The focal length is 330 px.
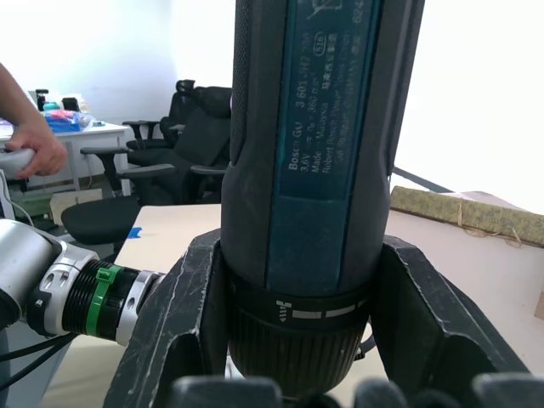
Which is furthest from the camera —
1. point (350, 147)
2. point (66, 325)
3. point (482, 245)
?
point (482, 245)

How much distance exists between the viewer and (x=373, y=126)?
6.1 cm

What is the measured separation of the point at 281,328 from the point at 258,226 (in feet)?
0.076

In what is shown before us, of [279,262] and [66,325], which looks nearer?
[279,262]

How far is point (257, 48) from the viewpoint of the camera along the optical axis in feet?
0.193

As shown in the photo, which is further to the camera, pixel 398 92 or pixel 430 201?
pixel 430 201

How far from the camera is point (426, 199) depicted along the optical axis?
64.5cm

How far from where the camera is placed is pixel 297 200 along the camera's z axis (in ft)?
0.205

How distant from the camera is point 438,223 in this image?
2.024ft

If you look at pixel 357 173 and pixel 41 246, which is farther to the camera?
pixel 41 246

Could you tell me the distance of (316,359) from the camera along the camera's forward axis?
0.075 meters

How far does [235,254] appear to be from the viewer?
71 mm

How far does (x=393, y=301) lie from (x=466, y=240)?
0.565 meters

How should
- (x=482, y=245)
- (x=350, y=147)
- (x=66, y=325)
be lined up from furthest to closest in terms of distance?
(x=482, y=245) > (x=66, y=325) > (x=350, y=147)

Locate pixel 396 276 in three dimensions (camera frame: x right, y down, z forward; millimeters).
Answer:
(25, 16, 71)

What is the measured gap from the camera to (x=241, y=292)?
73 millimetres

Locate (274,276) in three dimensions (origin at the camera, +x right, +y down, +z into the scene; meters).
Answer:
(-0.001, 0.015, 0.068)

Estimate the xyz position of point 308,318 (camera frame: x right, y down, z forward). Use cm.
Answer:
(0.7, 2.4, 7.0)

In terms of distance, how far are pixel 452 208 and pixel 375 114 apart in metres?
0.635

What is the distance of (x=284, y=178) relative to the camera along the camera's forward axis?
0.062 m

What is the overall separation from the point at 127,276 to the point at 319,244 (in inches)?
9.24

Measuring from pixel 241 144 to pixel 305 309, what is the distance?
3.6 centimetres

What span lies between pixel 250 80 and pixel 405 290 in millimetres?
50
